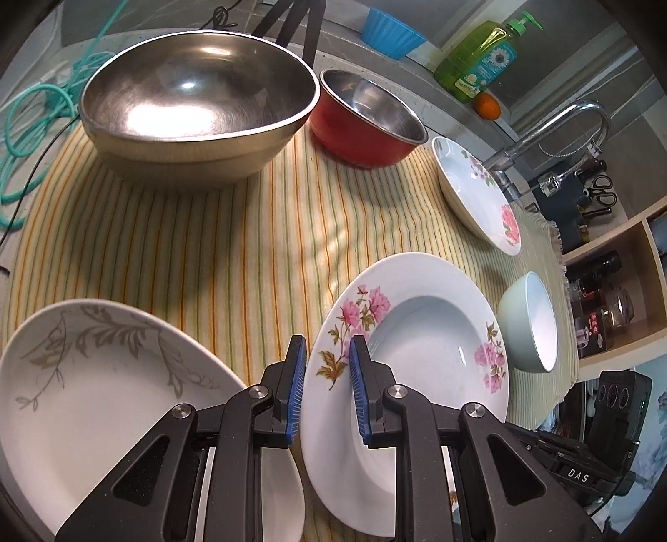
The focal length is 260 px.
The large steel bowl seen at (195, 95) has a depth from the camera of 13 cm.
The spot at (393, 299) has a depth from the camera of 15 cm.
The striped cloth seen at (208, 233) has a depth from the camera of 14 cm.
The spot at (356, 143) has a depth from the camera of 17 cm.
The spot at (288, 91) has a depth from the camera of 14 cm.
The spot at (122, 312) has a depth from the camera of 8 cm.
